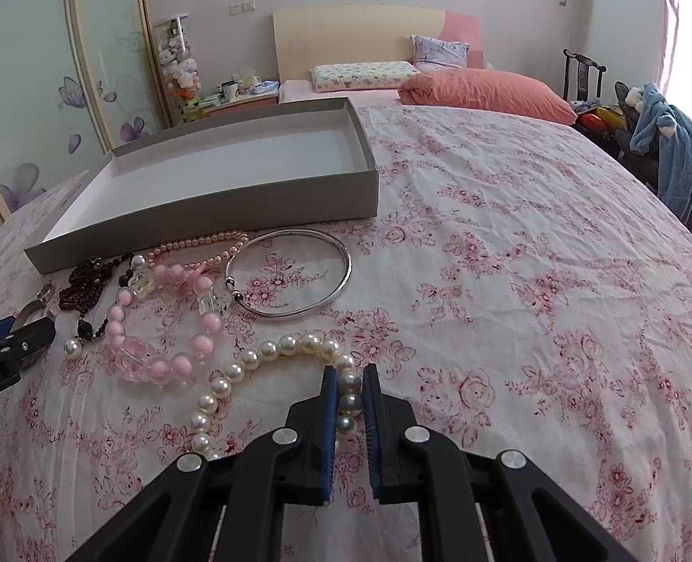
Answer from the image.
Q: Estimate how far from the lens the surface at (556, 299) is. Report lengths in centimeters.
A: 14.8 centimeters.
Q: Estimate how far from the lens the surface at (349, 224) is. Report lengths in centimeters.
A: 19.8 centimeters.
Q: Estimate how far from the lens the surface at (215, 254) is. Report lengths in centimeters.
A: 18.7 centimeters.
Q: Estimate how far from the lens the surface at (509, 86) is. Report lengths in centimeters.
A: 94.5 centimeters.
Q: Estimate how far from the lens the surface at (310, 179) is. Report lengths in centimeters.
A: 17.4 centimeters.
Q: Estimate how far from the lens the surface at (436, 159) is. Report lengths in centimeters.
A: 26.4 centimeters.
